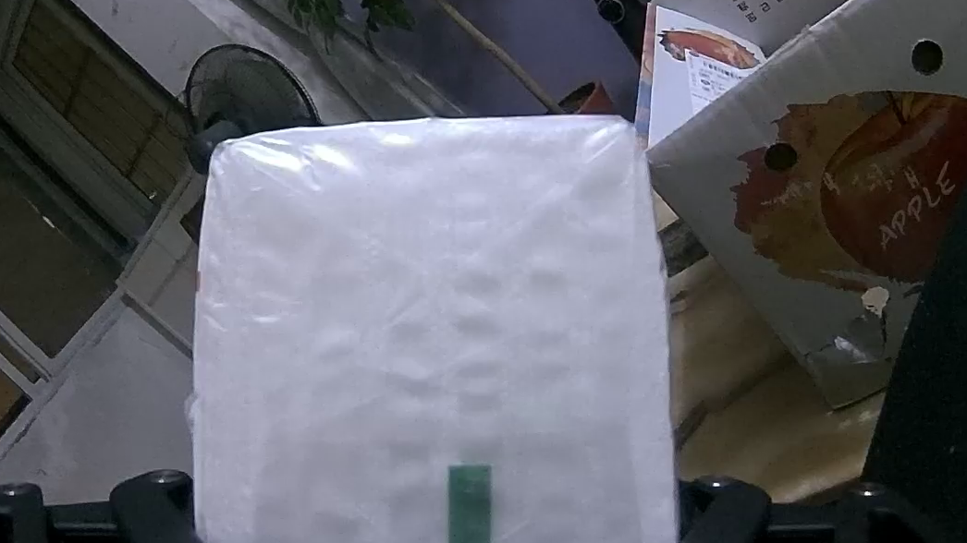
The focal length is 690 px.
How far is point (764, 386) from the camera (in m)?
0.446
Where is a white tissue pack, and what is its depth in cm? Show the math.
Pixel: (424, 305)
Edges: (194, 392), (666, 378)
Size in the image = √((666 - 194)² + (392 - 378)²) = 472 px
Real size ≈ 6.5 cm
Depth = focal length · real size / size in the image = 690 · 6.5 / 472 = 9.5 cm
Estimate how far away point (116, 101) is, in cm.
295.5
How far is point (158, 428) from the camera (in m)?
2.762
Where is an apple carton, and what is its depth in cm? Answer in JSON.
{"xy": [820, 179], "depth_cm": 28.7}
